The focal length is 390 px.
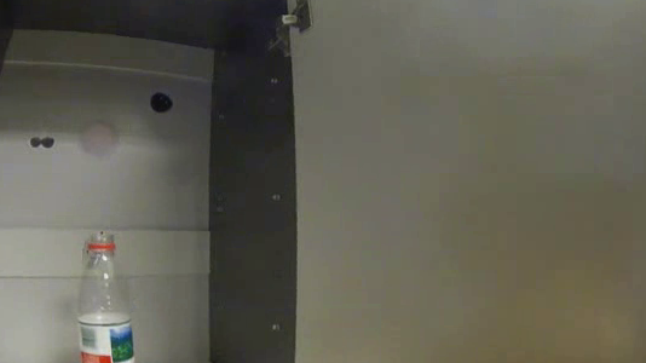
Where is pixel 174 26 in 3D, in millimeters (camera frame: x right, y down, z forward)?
(-222, -298, 553)

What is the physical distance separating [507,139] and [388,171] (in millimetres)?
101

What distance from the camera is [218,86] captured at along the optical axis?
2.059 feet

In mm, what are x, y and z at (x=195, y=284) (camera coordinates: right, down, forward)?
(-200, 185, 566)

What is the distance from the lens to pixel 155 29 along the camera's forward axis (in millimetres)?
562

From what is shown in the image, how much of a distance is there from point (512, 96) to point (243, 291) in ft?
1.35

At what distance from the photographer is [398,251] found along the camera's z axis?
0.28 m

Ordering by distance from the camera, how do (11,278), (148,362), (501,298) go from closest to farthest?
(501,298) → (11,278) → (148,362)

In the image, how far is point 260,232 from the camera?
457 millimetres

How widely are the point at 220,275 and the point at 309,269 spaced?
0.794 feet

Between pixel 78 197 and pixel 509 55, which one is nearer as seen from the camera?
pixel 509 55

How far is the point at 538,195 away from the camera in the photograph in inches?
7.81

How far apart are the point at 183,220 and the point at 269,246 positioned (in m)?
0.21

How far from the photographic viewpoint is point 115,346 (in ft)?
1.08

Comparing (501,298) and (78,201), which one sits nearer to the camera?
(501,298)

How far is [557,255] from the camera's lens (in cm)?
18.3

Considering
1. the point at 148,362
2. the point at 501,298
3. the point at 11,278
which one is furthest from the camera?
the point at 148,362

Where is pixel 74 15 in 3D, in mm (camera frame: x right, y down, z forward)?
(-357, -318, 461)

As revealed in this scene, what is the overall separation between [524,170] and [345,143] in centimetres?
16.6

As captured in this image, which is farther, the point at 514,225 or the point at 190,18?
the point at 190,18

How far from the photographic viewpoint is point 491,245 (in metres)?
0.22

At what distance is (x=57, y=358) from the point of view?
405mm

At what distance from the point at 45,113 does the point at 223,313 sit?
0.45 meters
